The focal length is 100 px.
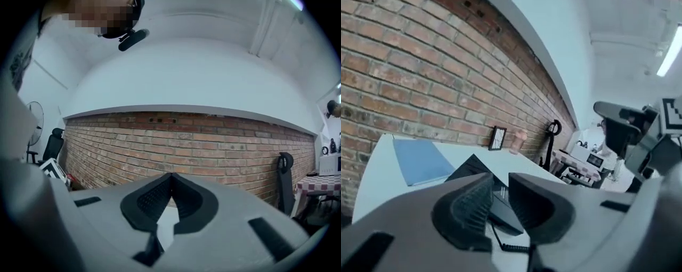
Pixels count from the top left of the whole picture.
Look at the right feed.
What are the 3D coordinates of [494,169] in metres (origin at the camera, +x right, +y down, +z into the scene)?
(-0.074, 0.151, 0.452)

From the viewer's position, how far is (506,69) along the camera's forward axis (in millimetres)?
499

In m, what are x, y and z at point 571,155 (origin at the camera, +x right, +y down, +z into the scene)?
(1.083, 0.385, 1.809)

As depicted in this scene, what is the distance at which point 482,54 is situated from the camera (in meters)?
0.372

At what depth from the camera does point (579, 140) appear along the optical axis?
2.541 metres

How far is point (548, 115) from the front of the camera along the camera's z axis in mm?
1081

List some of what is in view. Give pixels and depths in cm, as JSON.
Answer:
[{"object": "phone", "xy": [501, 204], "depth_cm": 21.4}]

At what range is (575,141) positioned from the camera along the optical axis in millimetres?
2549

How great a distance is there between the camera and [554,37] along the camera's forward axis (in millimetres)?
460

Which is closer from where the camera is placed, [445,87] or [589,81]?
[445,87]

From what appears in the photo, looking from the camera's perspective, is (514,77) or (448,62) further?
(514,77)

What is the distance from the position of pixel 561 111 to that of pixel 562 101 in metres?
0.161

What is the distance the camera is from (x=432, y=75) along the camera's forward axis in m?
0.279

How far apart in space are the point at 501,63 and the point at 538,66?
357mm

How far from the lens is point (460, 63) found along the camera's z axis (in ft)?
1.072

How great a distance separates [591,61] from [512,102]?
2061 mm

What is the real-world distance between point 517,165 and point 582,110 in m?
1.869

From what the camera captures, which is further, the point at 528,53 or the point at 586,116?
the point at 586,116
